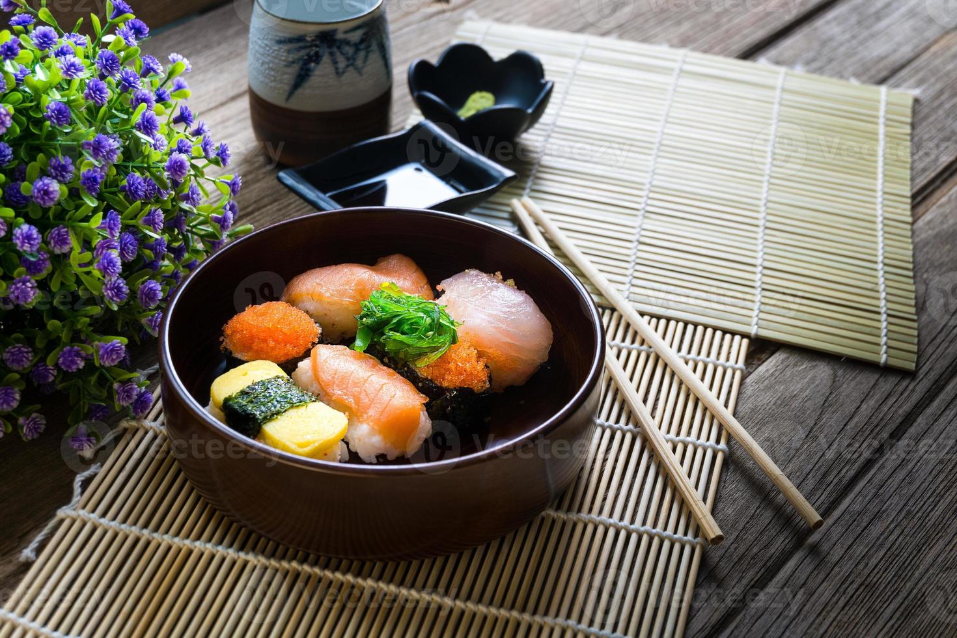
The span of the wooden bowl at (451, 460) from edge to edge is 0.158m.
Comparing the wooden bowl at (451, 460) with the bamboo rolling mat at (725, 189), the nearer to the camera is the wooden bowl.
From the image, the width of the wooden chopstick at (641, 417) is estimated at 0.005m.
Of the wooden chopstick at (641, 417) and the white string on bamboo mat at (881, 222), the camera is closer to the wooden chopstick.
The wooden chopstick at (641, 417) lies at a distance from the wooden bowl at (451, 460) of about 0.121m.
